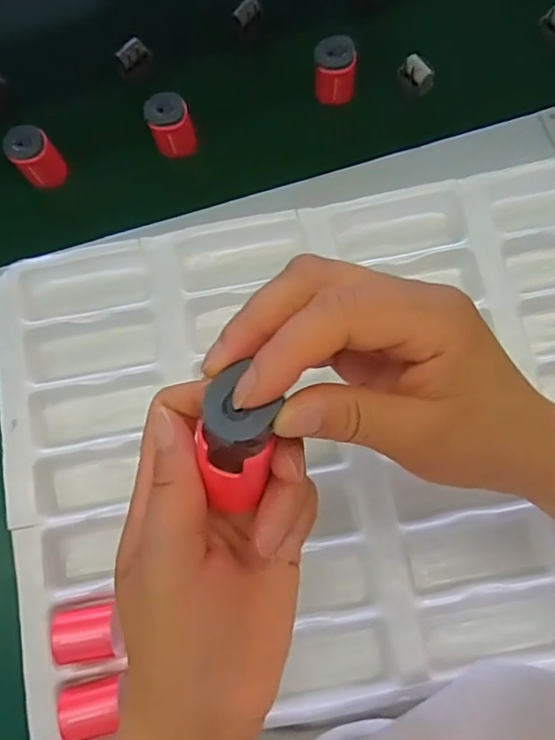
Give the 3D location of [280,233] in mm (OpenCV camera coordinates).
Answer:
(2, -96, 404)

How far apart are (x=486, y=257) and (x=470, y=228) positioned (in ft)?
0.079

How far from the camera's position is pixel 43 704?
1.115 feet

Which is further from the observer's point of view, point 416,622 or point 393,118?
point 393,118

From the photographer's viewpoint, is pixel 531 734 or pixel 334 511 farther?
pixel 334 511

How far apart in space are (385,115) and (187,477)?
1.398 ft

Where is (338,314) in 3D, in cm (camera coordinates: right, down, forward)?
(1.9, -1.8, 18.2)

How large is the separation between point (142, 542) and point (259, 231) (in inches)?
10.01

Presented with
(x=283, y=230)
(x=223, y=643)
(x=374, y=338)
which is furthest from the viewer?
(x=283, y=230)

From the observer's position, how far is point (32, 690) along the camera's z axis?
1.133ft

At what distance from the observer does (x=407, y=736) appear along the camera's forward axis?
24.5 centimetres

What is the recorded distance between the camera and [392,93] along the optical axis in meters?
0.507

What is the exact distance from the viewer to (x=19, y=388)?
384 millimetres

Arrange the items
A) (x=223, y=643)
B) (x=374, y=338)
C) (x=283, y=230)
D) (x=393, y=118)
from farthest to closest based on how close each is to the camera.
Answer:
(x=393, y=118) → (x=283, y=230) → (x=223, y=643) → (x=374, y=338)

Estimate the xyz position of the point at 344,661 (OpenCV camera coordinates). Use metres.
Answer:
(0.042, 0.181, 0.358)

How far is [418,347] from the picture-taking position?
0.643ft

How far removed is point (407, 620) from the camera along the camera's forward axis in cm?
34.6

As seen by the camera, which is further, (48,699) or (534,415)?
(48,699)

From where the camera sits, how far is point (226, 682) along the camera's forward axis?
21.0 cm

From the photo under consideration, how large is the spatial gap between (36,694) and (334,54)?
0.467 metres

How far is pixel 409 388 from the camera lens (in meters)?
0.208

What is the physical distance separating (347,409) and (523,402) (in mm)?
77
